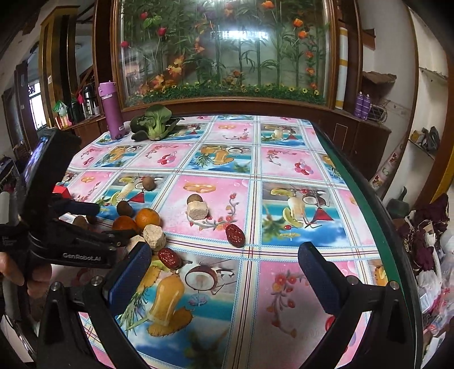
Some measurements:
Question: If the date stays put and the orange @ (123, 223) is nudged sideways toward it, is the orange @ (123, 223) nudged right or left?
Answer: right

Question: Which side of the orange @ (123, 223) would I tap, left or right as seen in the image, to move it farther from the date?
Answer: right

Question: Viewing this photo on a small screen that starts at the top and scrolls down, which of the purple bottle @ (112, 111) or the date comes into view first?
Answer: the purple bottle

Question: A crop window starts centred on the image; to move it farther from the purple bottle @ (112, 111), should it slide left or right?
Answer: right

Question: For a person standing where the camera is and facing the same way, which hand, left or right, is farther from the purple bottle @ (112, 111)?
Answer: right

